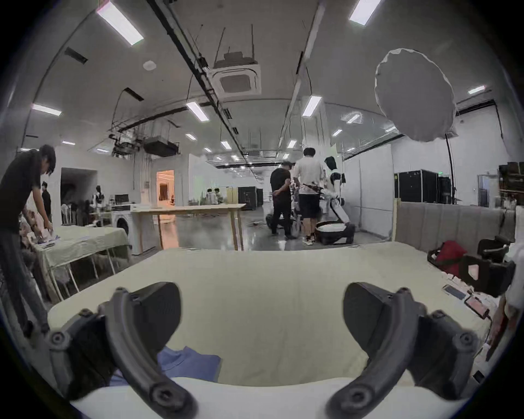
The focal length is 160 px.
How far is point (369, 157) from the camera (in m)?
2.64
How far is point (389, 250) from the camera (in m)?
0.86
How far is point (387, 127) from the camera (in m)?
5.87
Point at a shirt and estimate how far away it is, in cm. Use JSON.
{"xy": [308, 169], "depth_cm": 260.3}
